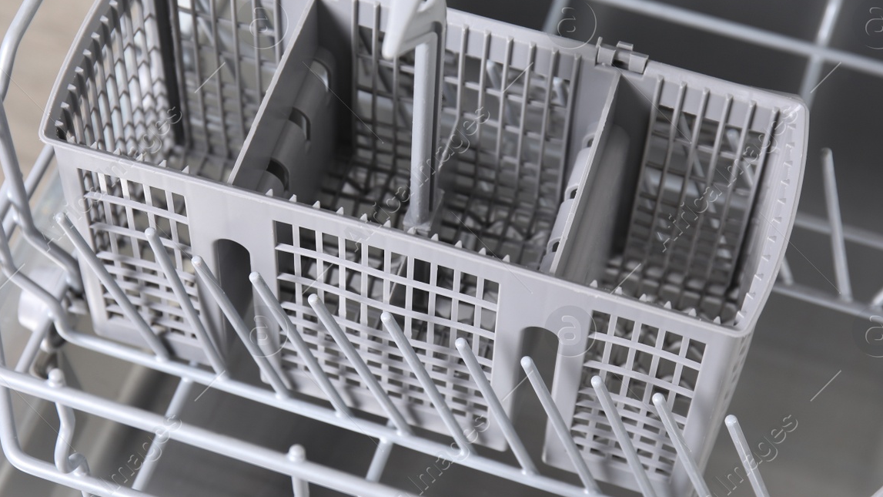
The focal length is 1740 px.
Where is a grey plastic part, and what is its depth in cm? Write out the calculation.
Location: (473, 243)
Endpoints: (55, 89), (763, 299)
Size in the image = √((763 - 55)² + (299 - 89)²) = 738 px
True size ≈ 22.8 cm
Depth = focal length · true size / size in the image = 1740 · 22.8 / 738 = 53.8 cm
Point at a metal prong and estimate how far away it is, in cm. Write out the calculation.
Location: (835, 228)
Endpoints: (824, 148), (845, 299)
Size in the image = √((845 - 824)² + (299 - 148)²) = 152 px
True size ≈ 5.0 cm
Depth = focal length · true size / size in the image = 1740 · 5.0 / 152 = 57.2 cm
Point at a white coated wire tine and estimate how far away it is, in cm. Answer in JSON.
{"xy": [21, 189], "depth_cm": 51.9}
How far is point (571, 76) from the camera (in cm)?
53.4
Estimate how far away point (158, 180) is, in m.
0.49
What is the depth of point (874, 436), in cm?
61.0
